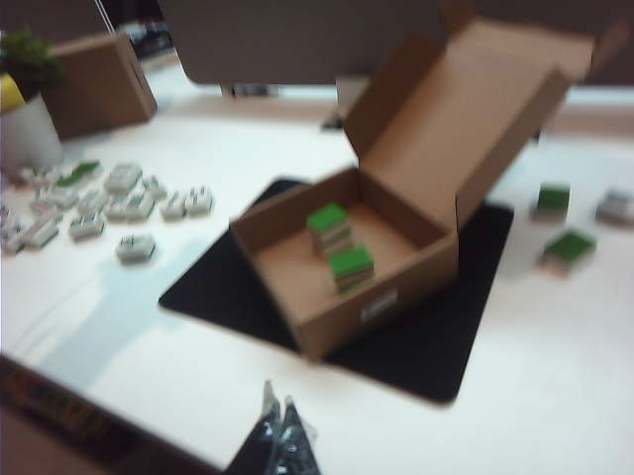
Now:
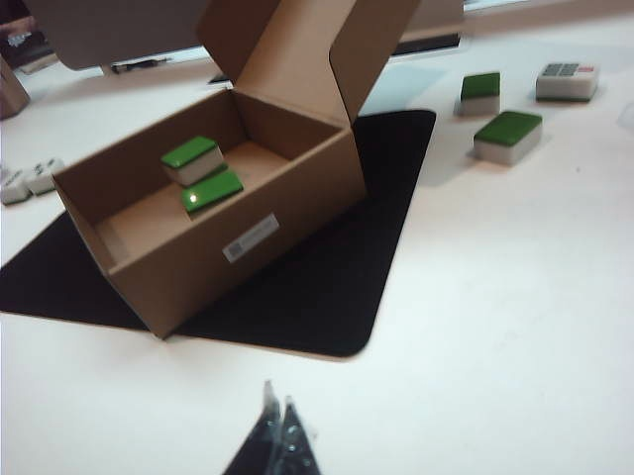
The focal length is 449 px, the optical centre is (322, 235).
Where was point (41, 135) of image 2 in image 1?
[178, 151]
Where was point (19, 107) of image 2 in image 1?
[150, 113]
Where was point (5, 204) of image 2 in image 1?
[165, 217]
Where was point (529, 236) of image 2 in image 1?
[573, 339]
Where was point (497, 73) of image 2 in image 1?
[568, 190]
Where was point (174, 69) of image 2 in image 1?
[287, 107]
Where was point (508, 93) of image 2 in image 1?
[574, 205]
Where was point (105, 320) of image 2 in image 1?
[269, 339]
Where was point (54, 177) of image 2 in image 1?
[232, 223]
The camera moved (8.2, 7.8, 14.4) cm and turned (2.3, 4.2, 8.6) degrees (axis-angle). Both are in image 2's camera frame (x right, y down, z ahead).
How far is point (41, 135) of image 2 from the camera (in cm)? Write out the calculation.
In image 1: (178, 151)
Lens distortion: small
Corrected for the turn = (178, 151) rotated by (-2.3, -4.2, -8.6) degrees = (132, 193)
Parallax in x = 132 - 41 = 91 px
Pixels from centre = 132 - 322 = -190 px
Depth = (focal length * move right - pixels from centre * move ahead) / parallax = (449 * 8.2 - (-190) * 14.4) / 91 = (3681.8 - (-2736)) / 91 = 6417.8 / 91 = 70.5 cm
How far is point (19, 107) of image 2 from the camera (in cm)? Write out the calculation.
In image 1: (150, 113)
Lens distortion: small
Corrected for the turn = (150, 113) rotated by (-2.3, -4.2, -8.6) degrees = (97, 159)
Parallax in x = 97 - 19 = 78 px
Pixels from centre = 97 - 322 = -225 px
Depth = (focal length * move right - pixels from centre * move ahead) / parallax = (449 * 8.2 - (-225) * 14.4) / 78 = (3681.8 - (-3240)) / 78 = 6921.8 / 78 = 88.7 cm
